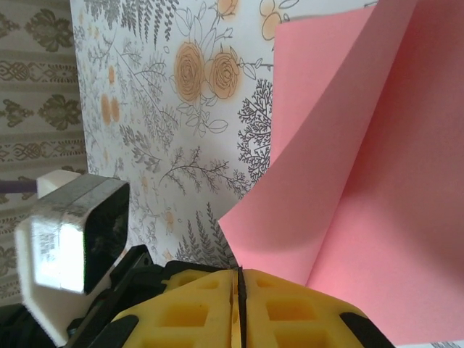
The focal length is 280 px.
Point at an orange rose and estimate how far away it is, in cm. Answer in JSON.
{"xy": [189, 74], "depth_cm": 19.5}
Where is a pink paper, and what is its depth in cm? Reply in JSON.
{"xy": [390, 259], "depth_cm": 10.6}
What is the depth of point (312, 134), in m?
0.096
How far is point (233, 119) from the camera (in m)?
0.166
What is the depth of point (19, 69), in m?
0.482
